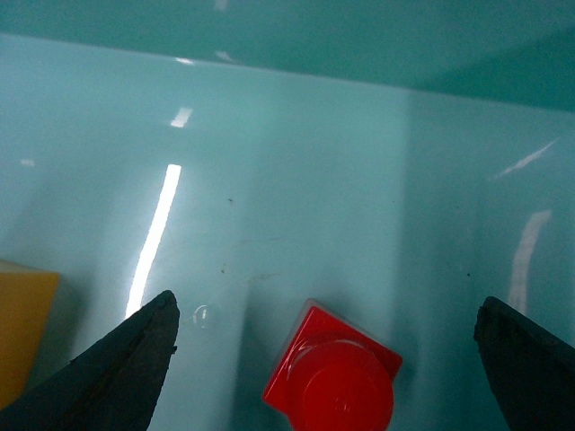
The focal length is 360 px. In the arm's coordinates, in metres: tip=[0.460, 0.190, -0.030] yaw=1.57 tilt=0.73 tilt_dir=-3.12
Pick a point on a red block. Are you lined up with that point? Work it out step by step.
Red block: at (332, 382)
Going straight down, the gripper lands at: (321, 305)
Gap right in the picture ≈ 0.001 m
Gap up in the picture ≈ -0.017 m
Picture right, in the arm's axes = (cos(yaw), sin(yaw)) = (cos(1.57), sin(1.57)) = (0.001, 1.000)
Picture up, in the arm's axes = (-sin(yaw), cos(yaw)) = (-1.000, 0.001)
Move = gap right * picture right + gap up * picture up = 0.001 * (0.001, 1.000) + (-0.017) * (-1.000, 0.001) = (0.017, 0.001) m
Target = tip + move = (0.460, 0.190) + (0.017, 0.001) = (0.477, 0.191) m
Length of the move = sqrt(0.017^2 + 0.001^2) = 0.017 m
Lined up (within 0.02 m)? 0.017 < 0.02, so yes
